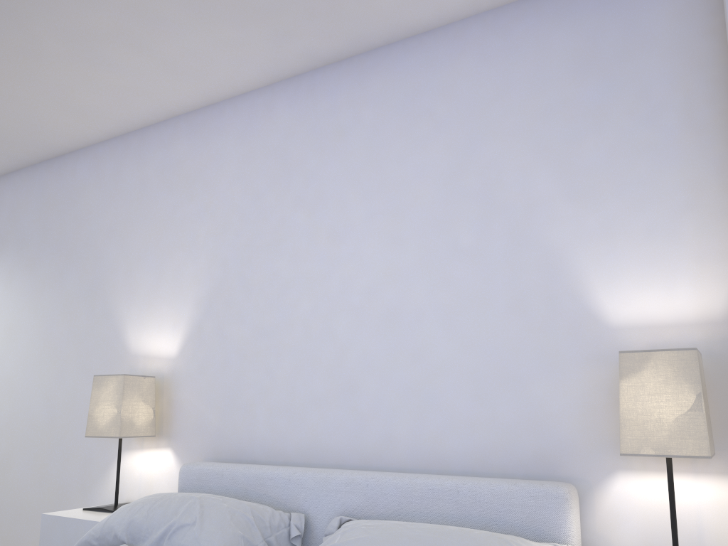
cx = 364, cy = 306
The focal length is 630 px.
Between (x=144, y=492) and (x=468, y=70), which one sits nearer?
(x=468, y=70)

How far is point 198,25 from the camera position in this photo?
2445 millimetres

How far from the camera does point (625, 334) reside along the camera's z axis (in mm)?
1936

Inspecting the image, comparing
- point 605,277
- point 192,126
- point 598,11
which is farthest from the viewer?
point 192,126

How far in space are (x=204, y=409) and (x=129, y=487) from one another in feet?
1.94

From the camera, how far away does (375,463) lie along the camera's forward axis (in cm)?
232

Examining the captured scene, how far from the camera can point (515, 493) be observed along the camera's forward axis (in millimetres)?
1870

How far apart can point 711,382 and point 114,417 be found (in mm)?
2267

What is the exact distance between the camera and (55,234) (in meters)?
3.59

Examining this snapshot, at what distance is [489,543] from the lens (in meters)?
1.66

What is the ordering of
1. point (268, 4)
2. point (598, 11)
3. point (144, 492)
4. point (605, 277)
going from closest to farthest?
point (605, 277)
point (598, 11)
point (268, 4)
point (144, 492)

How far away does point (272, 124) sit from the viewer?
2837mm

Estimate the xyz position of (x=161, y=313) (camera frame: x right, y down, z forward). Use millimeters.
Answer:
(-979, 34, 3037)

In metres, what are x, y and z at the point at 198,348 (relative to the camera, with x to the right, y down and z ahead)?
(-0.75, 0.19, 2.87)

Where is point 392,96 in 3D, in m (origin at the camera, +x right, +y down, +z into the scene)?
(0.11, -0.84, 2.52)

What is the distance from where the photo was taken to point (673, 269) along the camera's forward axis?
1.89 m

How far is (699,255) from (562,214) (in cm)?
43

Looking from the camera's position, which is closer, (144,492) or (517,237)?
(517,237)

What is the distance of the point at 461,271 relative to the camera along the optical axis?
88.5 inches

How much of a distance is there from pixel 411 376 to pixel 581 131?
1021 millimetres

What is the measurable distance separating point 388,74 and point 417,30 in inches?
7.7

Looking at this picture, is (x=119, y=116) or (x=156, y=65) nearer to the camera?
(x=156, y=65)

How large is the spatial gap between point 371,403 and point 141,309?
55.1 inches
